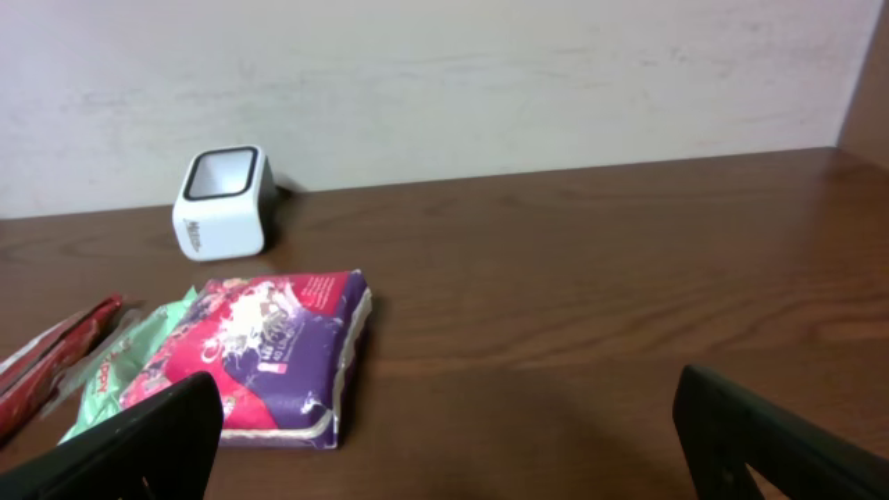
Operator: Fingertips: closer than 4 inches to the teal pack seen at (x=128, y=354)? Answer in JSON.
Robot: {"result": false}
